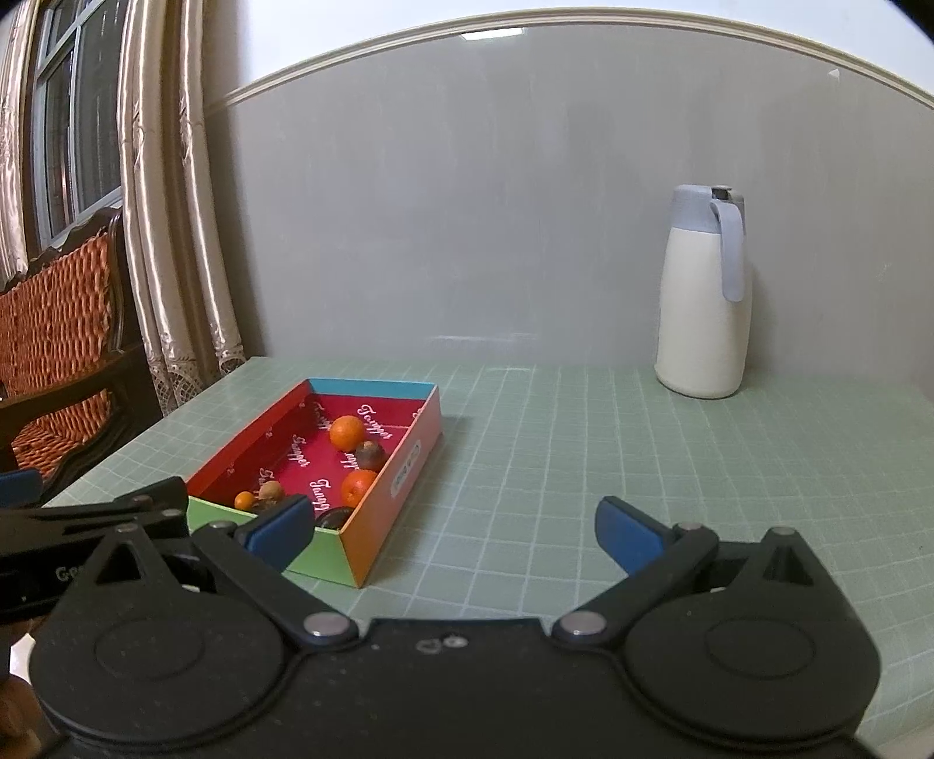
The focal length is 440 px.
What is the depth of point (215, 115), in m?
0.65
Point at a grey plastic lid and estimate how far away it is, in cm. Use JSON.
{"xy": [692, 212], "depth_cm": 42.2}
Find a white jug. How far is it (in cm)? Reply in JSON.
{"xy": [705, 309], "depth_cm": 44.7}
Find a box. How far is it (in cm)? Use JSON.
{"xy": [286, 446], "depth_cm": 46.2}
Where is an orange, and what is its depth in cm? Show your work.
Location: (348, 431)
Edge pixels: (333, 446), (360, 419)
Apparent span = √((360 − 333)² + (446 − 419)²) = 38 px
Real span ≈ 4.0 cm
Depth = focal length × real span ÷ apparent span = 440 × 4.0 ÷ 38 = 46.3 cm
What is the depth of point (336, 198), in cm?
66.6
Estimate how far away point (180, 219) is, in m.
0.66
